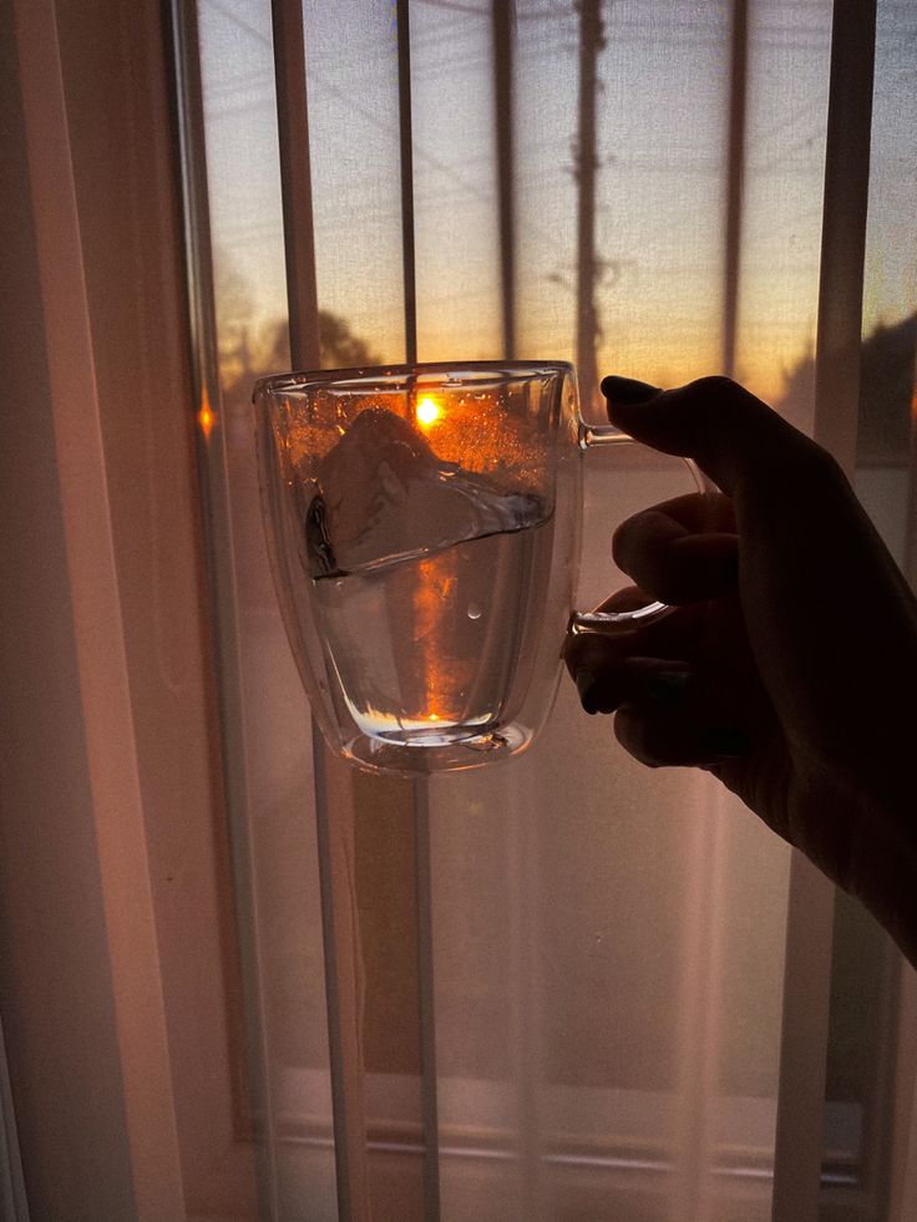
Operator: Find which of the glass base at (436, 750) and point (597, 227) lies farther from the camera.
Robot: Point (597, 227).
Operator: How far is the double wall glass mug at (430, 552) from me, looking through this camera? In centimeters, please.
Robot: About 39.6 cm.
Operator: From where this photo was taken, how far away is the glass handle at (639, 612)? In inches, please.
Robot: About 17.8 in.
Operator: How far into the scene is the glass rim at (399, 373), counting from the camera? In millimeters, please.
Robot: About 379 mm.
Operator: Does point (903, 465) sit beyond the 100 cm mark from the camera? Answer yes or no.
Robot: No.
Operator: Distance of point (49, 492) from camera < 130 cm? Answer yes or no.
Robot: Yes.
